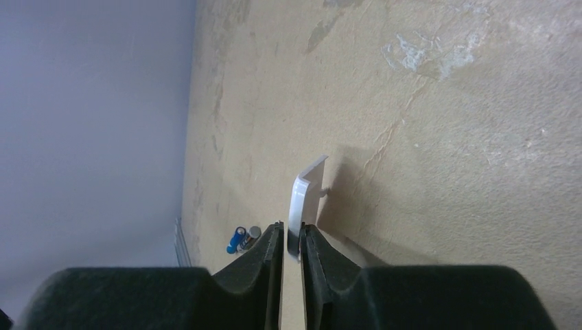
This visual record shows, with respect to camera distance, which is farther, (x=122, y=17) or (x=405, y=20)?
(x=122, y=17)

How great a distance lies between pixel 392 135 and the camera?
128 millimetres

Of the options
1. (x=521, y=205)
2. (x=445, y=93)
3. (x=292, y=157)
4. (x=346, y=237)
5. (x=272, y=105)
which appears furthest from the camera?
(x=272, y=105)

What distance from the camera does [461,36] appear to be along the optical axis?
3.99 inches

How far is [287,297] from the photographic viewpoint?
0.688 feet

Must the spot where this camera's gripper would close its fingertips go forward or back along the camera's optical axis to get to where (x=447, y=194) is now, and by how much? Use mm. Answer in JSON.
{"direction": "back", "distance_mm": 44}

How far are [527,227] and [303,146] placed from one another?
0.134m

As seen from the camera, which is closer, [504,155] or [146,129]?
[504,155]

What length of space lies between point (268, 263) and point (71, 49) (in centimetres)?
69.2

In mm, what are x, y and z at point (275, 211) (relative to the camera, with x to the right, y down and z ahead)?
(-16, 33, 232)

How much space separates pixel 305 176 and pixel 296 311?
111 mm

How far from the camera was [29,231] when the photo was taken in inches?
24.24

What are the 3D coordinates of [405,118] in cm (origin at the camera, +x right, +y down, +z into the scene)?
(4.5, -2.1, 12.2)

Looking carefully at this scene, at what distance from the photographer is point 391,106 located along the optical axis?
129 millimetres

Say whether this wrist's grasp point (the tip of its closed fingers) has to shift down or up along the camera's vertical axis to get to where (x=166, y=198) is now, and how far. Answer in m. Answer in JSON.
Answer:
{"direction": "down", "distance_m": 0.044}

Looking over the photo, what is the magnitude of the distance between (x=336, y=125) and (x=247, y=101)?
0.159 meters

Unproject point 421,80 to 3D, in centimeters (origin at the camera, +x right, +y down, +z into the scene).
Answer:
(4.9, -3.4, 11.5)

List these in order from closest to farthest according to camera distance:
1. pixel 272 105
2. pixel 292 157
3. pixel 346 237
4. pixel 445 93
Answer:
pixel 445 93 < pixel 346 237 < pixel 292 157 < pixel 272 105

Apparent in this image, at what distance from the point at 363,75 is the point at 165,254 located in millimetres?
761

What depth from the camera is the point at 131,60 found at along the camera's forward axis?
24.30 inches

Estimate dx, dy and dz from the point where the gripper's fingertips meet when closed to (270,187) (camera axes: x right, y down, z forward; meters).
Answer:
(-0.020, -0.011, 0.094)

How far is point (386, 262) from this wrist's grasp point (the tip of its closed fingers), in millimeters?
48

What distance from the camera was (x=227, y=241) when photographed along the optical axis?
0.348m

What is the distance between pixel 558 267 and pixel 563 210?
0.049ft

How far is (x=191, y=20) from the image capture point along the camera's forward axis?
0.643 meters

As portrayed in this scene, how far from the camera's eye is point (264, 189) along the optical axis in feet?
0.827
